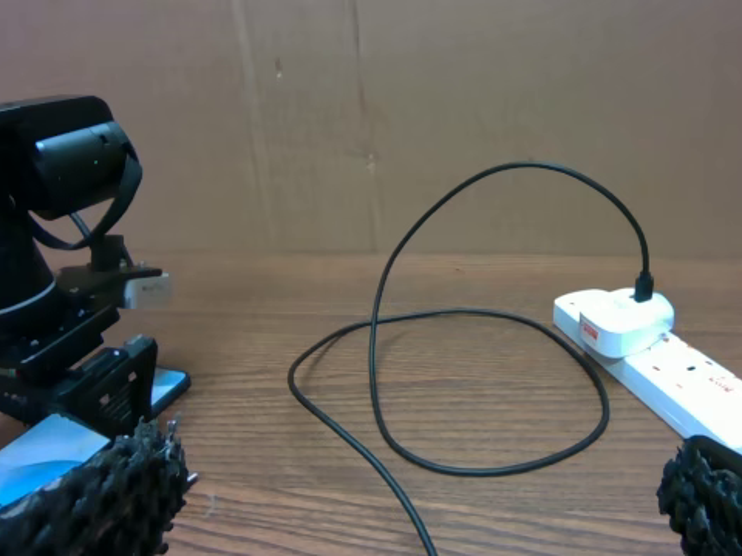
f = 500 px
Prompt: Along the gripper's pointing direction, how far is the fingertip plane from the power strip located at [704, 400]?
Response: It's 19.8 cm.

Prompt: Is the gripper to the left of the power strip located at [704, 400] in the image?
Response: Yes.

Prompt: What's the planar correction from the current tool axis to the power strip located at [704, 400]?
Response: Move the gripper 17.8 cm to the right and 14.3 cm down.

